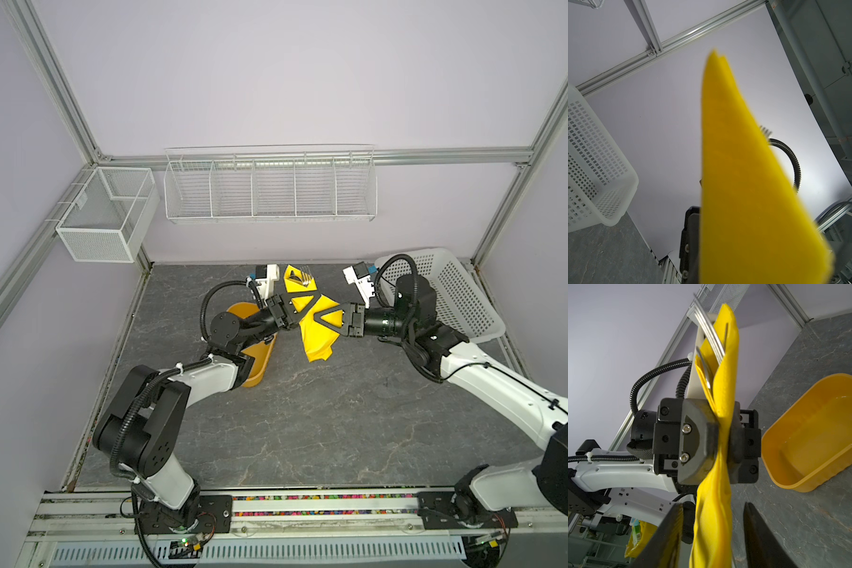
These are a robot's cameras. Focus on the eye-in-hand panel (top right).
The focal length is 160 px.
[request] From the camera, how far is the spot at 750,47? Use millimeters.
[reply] 719 millimeters or so.
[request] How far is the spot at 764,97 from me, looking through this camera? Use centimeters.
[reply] Around 72.8 centimeters.
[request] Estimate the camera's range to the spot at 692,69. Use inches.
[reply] 27.5 inches.
